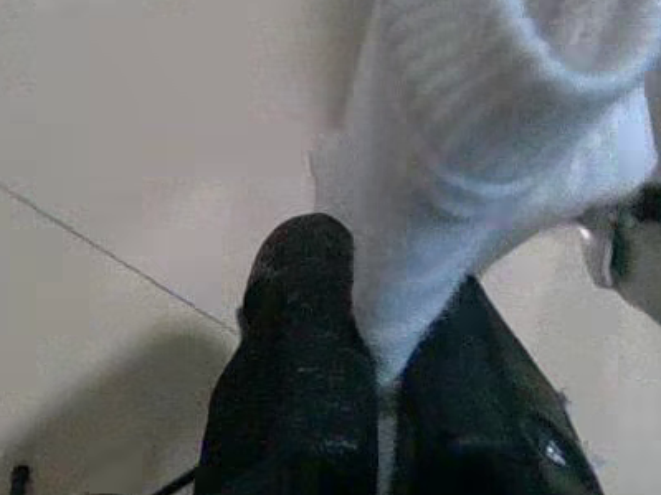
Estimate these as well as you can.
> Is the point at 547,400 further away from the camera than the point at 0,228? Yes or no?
no
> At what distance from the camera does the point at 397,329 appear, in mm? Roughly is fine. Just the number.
65
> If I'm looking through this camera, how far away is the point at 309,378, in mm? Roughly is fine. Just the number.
61
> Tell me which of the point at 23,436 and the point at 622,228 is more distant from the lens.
point at 23,436
